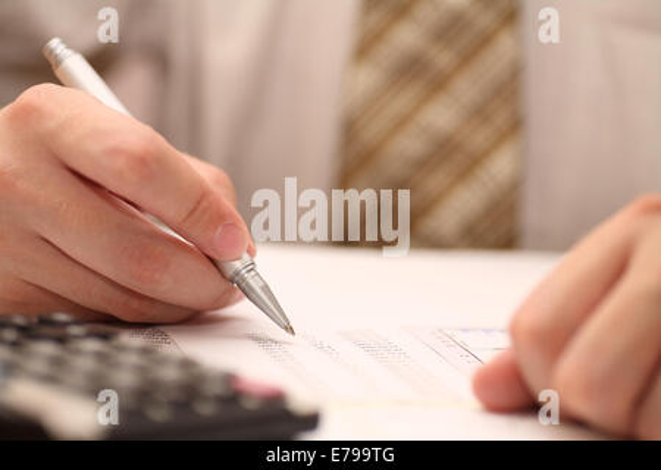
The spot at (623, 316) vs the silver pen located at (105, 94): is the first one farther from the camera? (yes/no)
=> No.
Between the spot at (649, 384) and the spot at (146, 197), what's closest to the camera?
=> The spot at (649, 384).
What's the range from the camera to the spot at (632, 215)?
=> 0.293m.
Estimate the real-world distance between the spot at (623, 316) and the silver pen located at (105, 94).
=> 0.194m.
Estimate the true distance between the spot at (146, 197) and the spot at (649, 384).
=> 0.152m.
